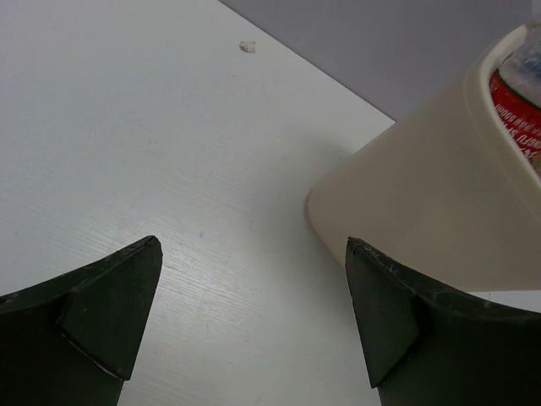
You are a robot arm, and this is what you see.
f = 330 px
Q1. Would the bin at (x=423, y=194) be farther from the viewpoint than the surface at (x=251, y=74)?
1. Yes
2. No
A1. 2. No

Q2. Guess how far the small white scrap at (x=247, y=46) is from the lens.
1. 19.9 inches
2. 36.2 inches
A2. 1. 19.9 inches

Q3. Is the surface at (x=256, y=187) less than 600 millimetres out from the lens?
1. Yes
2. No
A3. 1. Yes

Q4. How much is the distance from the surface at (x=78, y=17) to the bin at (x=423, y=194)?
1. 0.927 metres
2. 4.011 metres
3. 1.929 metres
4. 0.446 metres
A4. 4. 0.446 metres

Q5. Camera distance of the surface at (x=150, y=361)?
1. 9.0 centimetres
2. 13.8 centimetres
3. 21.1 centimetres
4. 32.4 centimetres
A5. 4. 32.4 centimetres

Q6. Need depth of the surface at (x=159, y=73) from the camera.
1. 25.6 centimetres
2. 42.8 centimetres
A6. 2. 42.8 centimetres

